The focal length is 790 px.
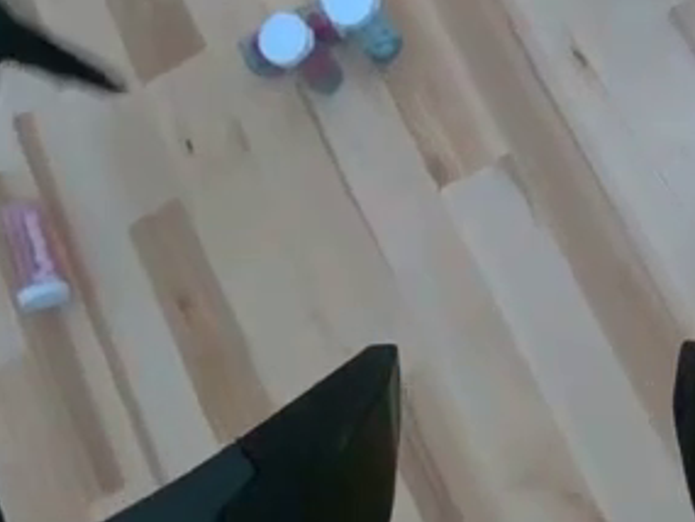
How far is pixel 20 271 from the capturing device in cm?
51.1

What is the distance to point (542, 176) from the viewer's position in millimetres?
417

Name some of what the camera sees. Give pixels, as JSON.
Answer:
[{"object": "central bottles", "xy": [323, 25]}]

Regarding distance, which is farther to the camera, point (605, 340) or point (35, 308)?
point (35, 308)

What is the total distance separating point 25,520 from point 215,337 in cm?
15.8

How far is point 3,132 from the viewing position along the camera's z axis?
20.83 inches

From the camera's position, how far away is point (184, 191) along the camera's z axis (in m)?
0.48

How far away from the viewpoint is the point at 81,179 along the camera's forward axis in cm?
50.8

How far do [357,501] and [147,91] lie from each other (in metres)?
0.45

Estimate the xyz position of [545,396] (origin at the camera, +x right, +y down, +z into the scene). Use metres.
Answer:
(0.104, 0.071, 0.406)

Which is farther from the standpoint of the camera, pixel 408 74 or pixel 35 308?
pixel 35 308

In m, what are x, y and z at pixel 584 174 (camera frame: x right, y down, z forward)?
(0.127, -0.046, 0.410)

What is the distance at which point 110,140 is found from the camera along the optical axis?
1.654 feet

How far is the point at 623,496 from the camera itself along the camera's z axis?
1.275ft

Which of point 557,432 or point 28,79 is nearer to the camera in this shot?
point 557,432

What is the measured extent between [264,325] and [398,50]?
17.3cm

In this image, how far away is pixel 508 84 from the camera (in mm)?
428

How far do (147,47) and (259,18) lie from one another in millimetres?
74
